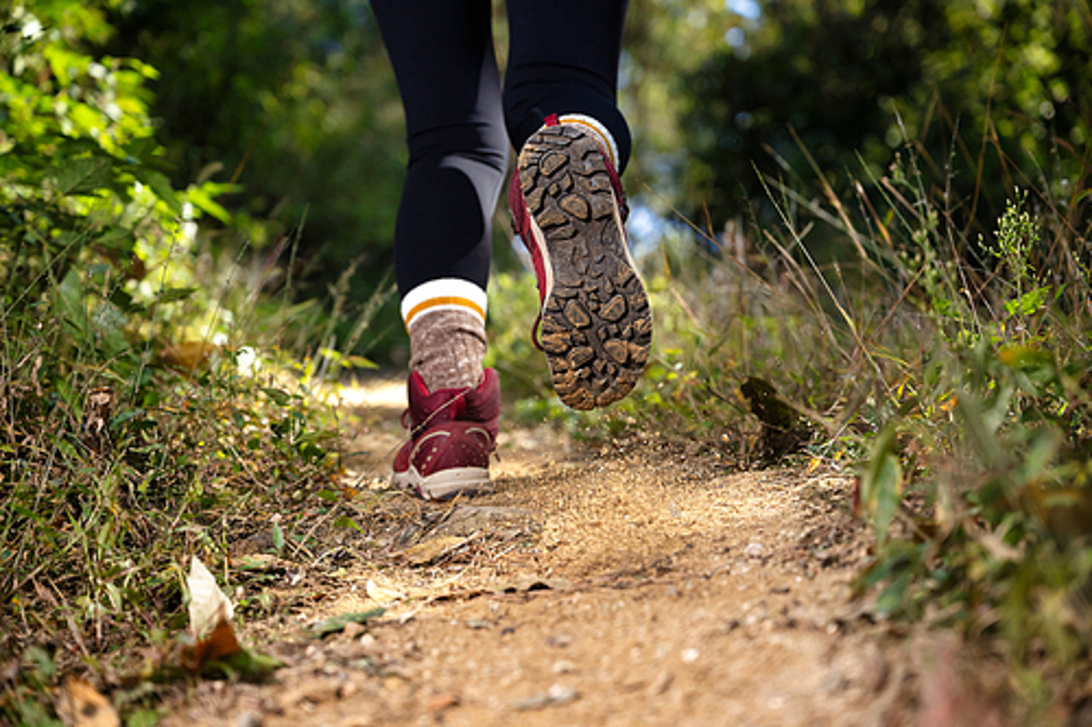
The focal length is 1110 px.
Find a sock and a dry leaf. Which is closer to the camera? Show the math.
Sock: at (446, 332), depth ≈ 124.7 cm
Dry leaf: at (206, 601), depth ≈ 86.4 cm
Depths: 86.4 < 124.7
Closer to the camera: dry leaf
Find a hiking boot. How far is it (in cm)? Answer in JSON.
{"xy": [582, 267], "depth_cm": 107.4}
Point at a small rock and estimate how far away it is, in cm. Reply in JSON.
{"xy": [547, 699], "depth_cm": 71.9}
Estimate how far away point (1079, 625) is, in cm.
61.0
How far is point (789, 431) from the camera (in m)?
1.180
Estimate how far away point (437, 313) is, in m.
1.250
